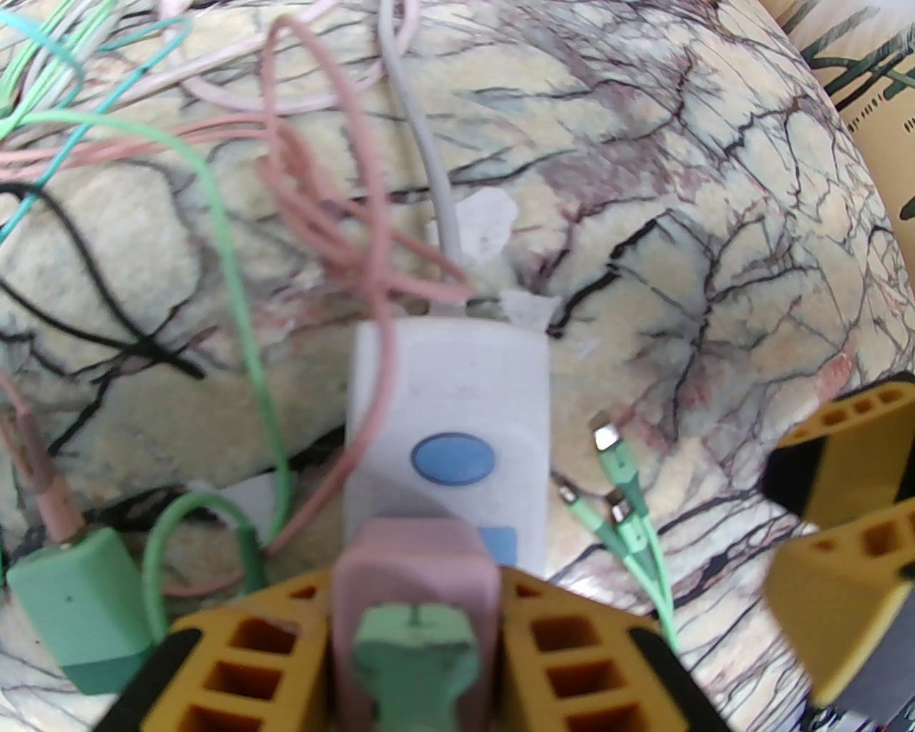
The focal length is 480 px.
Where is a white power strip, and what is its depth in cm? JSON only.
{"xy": [462, 443], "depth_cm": 11.2}
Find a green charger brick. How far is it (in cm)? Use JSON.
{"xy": [81, 598], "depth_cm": 8.5}
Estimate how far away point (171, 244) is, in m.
0.140
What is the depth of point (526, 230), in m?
0.165
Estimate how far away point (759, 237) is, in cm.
19.6
